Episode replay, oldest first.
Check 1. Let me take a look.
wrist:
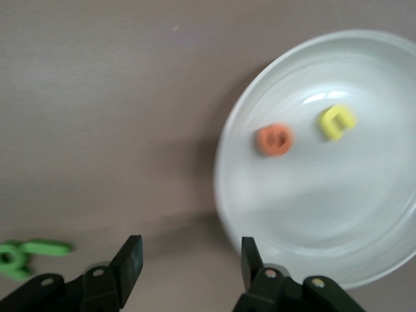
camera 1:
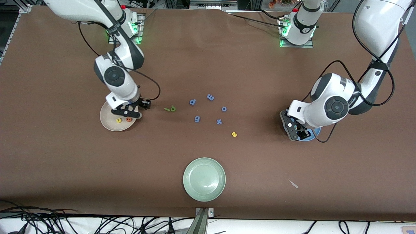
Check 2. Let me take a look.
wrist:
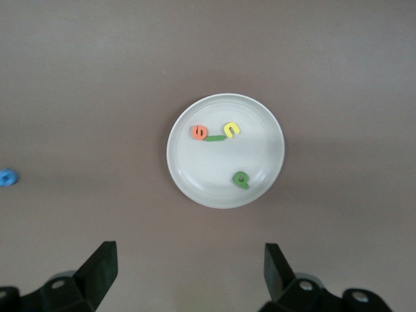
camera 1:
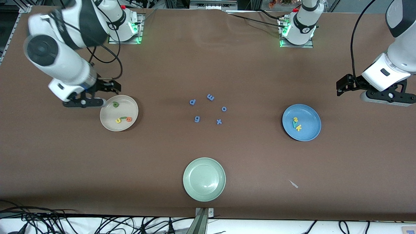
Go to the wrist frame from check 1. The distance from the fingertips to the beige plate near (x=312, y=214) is 0.115 m.
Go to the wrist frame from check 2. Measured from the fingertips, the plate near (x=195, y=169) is 0.290 m away.
